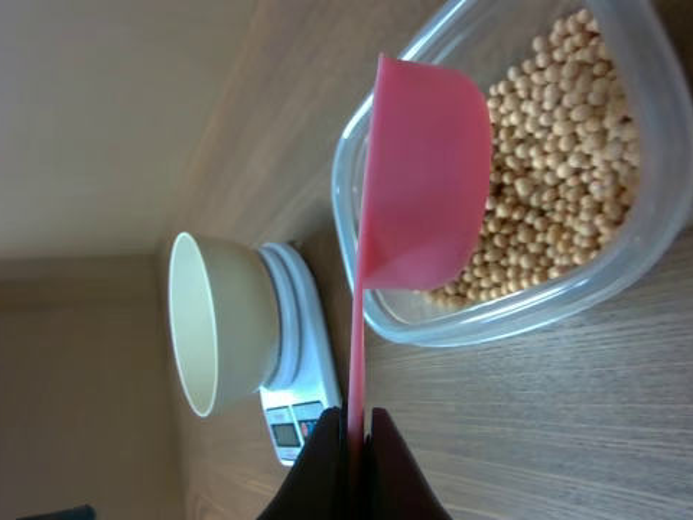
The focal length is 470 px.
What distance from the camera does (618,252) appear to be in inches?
4.97

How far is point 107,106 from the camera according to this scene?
623mm

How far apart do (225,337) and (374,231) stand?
0.273 metres

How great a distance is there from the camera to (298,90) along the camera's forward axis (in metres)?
0.444

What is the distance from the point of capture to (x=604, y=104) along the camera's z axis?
0.159 m

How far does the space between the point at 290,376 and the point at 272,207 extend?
0.189 meters

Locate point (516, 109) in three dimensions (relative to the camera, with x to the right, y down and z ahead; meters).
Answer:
(0.069, -0.062, 0.189)

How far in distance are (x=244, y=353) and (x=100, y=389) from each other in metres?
0.866

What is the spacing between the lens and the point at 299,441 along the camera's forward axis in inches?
17.62

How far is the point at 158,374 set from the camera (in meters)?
1.127

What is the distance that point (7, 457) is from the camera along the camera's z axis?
0.966 m

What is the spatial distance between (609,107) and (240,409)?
614 millimetres

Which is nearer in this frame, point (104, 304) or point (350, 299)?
point (350, 299)

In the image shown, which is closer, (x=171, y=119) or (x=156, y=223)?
(x=171, y=119)

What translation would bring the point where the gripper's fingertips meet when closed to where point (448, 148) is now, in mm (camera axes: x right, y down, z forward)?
(24, -64, 27)

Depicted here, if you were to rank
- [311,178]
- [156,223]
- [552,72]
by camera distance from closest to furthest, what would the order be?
[552,72] < [311,178] < [156,223]

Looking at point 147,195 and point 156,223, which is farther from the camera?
point 156,223

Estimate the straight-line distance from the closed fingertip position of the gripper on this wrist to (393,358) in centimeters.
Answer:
24.8

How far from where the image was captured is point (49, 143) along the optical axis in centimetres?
67.2

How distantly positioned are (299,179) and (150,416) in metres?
0.882

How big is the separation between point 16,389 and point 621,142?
120.3cm

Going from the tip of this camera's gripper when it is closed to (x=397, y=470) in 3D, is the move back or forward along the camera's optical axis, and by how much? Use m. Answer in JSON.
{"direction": "back", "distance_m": 0.028}

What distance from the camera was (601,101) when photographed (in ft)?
0.522

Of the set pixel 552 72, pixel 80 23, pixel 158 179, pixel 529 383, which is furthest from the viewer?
pixel 158 179

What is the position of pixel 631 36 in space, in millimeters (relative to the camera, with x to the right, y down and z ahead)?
(74, -58, 119)

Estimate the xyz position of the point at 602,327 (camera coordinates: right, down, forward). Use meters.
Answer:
(0.113, 0.030, 0.202)

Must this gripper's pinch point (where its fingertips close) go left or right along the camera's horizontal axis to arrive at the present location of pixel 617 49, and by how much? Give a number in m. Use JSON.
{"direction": "right", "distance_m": 0.070}
